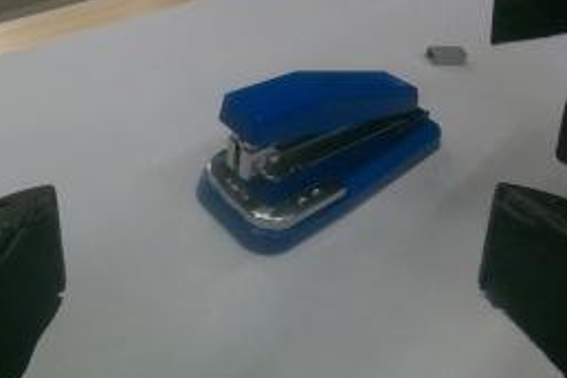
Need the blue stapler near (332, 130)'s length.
11.3 centimetres
